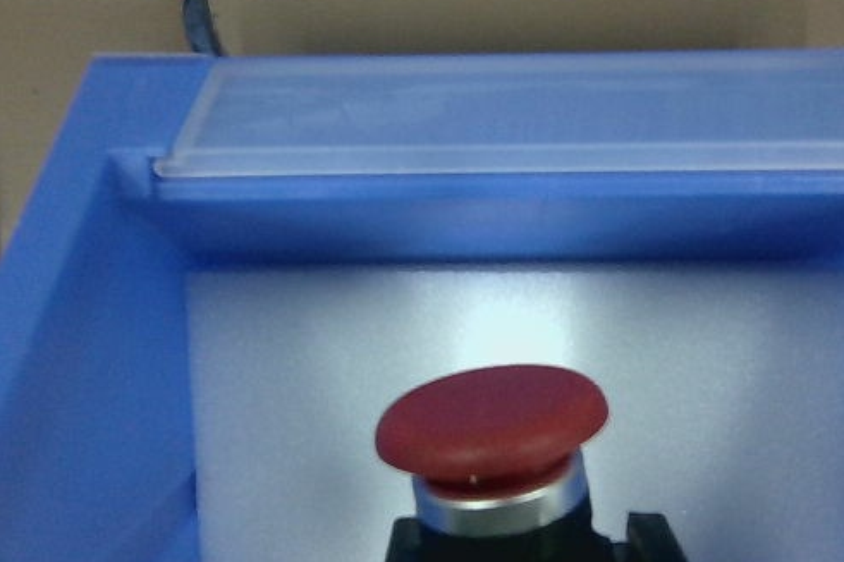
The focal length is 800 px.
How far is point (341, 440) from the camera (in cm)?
20.3
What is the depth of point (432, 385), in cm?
15.3
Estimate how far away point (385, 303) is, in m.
0.200
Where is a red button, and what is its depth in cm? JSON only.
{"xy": [478, 430], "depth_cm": 13.7}
